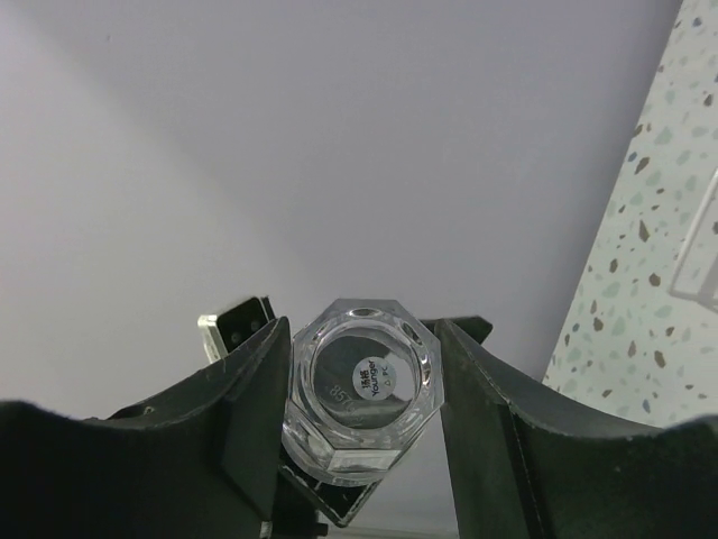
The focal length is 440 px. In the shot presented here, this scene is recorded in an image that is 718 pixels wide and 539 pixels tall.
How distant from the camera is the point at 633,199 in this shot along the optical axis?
57.2 centimetres

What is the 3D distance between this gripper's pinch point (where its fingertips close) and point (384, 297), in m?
0.536

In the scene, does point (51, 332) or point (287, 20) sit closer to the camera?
point (287, 20)

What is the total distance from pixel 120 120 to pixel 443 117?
43.0 cm

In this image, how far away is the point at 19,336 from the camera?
658 mm

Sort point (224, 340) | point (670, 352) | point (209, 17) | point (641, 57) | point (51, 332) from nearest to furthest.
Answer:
1. point (224, 340)
2. point (670, 352)
3. point (209, 17)
4. point (641, 57)
5. point (51, 332)

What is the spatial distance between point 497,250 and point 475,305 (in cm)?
9.4

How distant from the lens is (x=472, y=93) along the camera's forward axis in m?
0.596

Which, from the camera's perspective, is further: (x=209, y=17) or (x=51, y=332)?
(x=51, y=332)

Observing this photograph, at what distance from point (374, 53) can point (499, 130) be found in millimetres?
201

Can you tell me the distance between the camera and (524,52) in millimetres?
584

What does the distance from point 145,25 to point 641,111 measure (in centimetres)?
65.6

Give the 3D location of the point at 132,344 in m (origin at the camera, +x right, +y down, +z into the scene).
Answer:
(-0.364, 0.105, 0.678)

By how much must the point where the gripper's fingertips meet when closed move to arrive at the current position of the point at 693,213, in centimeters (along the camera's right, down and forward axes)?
(35.7, -8.6, 32.7)

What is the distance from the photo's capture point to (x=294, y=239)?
25.36 inches

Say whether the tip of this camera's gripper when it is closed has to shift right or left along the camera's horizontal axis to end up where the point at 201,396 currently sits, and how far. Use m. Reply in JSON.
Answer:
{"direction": "left", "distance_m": 0.028}

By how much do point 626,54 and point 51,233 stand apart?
2.737ft

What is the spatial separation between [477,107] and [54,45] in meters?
0.544

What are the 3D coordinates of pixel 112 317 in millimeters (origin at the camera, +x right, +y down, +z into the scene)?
(-385, 62, 661)

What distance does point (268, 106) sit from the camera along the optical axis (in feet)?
1.908

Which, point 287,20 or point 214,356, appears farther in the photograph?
point 287,20

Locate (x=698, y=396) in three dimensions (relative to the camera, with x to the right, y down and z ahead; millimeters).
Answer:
(330, 120, 435)

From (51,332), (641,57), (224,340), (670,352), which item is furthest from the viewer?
(51,332)

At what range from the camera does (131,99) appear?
56.6 cm

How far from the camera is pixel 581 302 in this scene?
0.644 metres

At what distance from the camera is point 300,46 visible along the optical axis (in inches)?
22.09

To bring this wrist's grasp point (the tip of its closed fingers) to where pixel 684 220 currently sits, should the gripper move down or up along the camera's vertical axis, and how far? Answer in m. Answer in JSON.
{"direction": "up", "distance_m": 0.080}
